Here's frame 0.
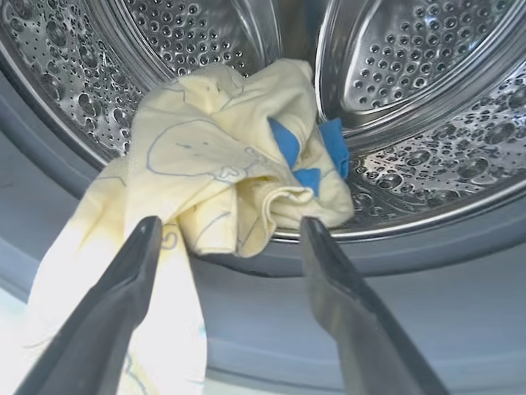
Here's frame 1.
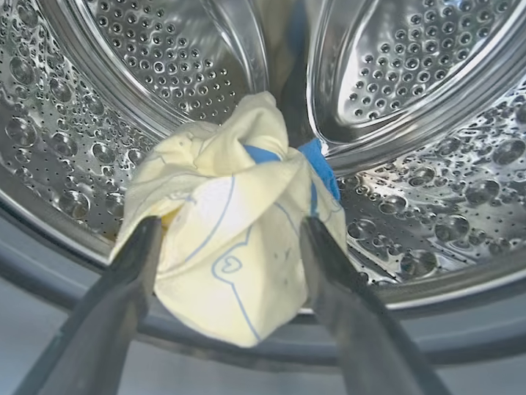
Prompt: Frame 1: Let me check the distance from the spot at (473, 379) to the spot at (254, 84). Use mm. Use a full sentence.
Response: The straight-line distance between the spot at (473, 379) and the spot at (254, 84) is 323 millimetres.

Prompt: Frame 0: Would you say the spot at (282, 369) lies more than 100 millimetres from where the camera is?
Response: Yes

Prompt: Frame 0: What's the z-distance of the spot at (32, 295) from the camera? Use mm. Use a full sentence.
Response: The camera sees the spot at (32, 295) at a depth of 136 millimetres.

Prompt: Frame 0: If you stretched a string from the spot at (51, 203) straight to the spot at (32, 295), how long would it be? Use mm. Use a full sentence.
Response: The vector from the spot at (51, 203) to the spot at (32, 295) has a length of 45 millimetres.

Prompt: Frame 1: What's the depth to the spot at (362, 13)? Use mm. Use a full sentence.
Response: Along the camera's viewing axis, the spot at (362, 13) is 346 millimetres out.

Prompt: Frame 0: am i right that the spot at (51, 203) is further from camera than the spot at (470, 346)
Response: Yes

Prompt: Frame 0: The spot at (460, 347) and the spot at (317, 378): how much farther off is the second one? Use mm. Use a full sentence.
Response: The depth gap between the spot at (460, 347) and the farther spot at (317, 378) is 21 millimetres.

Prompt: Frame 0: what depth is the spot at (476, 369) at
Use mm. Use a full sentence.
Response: In camera coordinates, the spot at (476, 369) has a depth of 135 millimetres.

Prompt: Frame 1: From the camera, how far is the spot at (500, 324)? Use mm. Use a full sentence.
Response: The distance from the camera to the spot at (500, 324) is 145 millimetres.

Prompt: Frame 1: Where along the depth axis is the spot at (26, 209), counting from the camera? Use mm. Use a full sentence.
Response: Judging by eye, the spot at (26, 209) is 168 millimetres from the camera.

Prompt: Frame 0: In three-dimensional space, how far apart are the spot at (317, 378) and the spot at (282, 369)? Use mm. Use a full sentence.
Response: A straight line from the spot at (317, 378) to the spot at (282, 369) would be 15 millimetres long.

